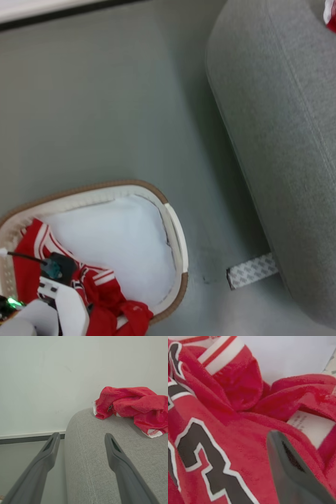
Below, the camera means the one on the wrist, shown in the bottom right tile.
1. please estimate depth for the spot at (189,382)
approx. 0.144 meters
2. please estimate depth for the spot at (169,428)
approx. 0.137 meters
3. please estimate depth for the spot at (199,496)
approx. 0.129 meters
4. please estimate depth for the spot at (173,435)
approx. 0.136 meters
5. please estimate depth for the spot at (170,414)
approx. 0.137 meters
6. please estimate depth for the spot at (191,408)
approx. 0.136 meters
